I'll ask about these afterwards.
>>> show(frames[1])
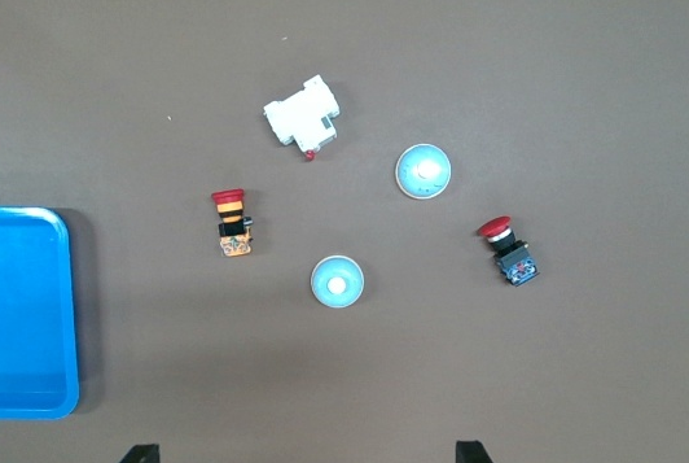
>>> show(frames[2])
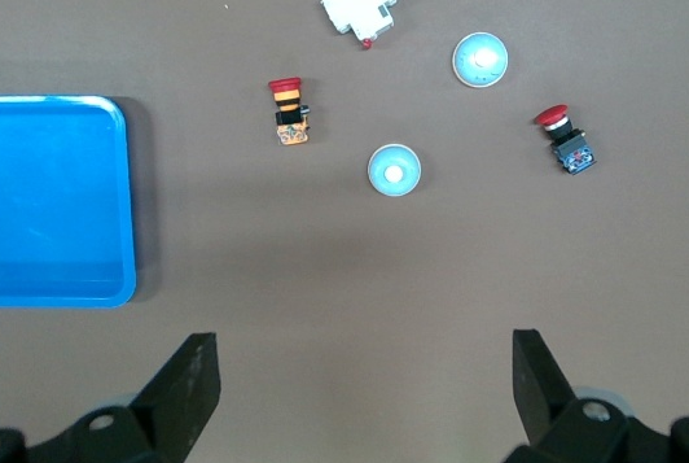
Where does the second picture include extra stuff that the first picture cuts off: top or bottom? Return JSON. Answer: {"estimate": "bottom"}
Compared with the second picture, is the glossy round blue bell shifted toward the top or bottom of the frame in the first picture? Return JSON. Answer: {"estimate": "bottom"}
